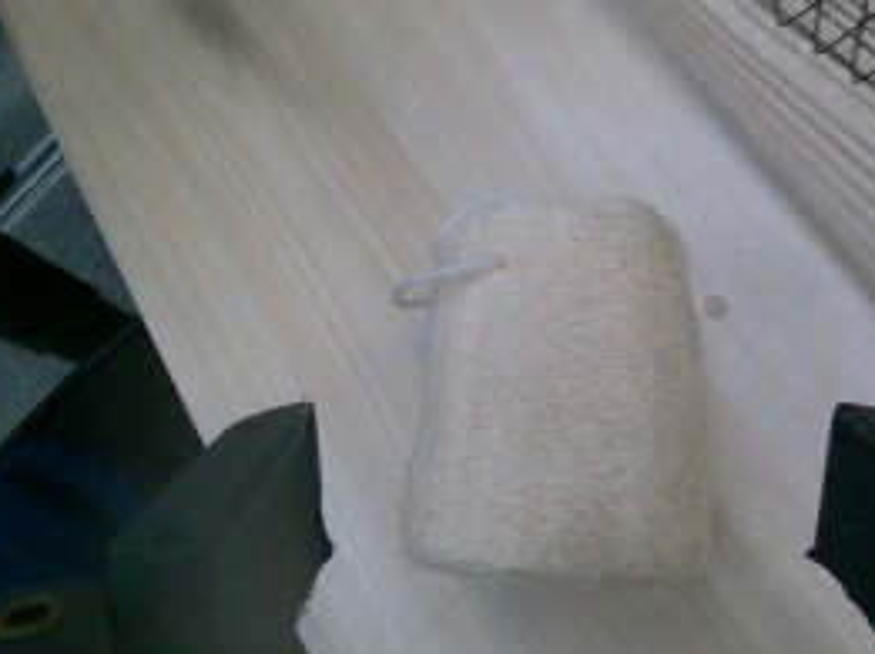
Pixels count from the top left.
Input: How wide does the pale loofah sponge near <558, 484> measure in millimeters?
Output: 56
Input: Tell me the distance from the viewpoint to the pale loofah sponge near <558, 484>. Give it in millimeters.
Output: 132
